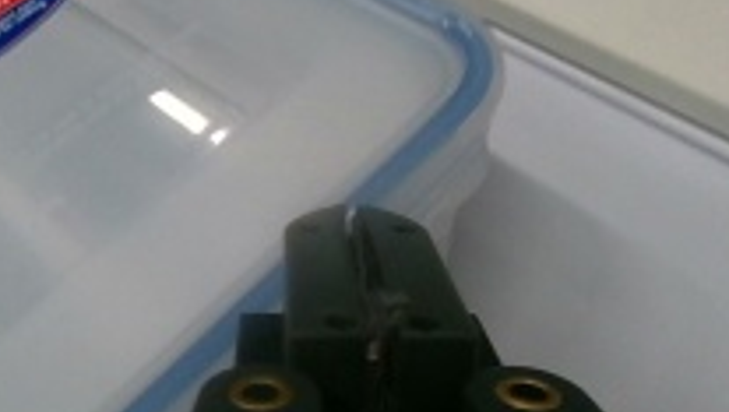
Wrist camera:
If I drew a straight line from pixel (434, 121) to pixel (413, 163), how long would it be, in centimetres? 0.9cm
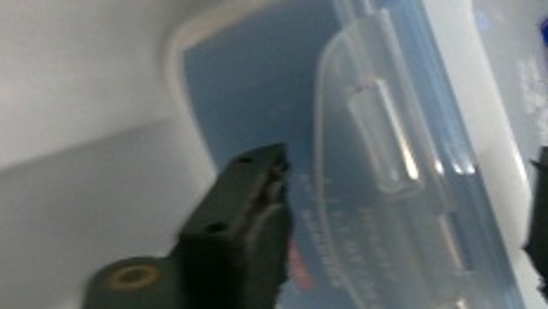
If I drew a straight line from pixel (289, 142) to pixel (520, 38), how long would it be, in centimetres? 6.5cm
